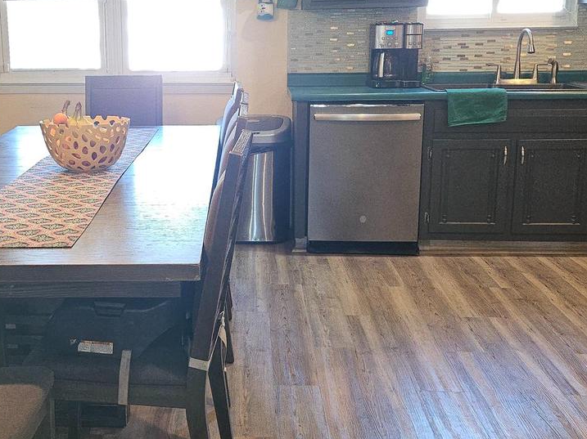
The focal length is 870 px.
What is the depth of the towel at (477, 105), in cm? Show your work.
Edge pixels: (446, 108), (508, 106)
Actual size ≈ 32.3 cm
Size in the image = sqrt((508 - 446)^2 + (108 - 106)^2) = 62 px
Depth = focal length * actual size / size in the image = 870 * 32.3 / 62 = 453.2 cm
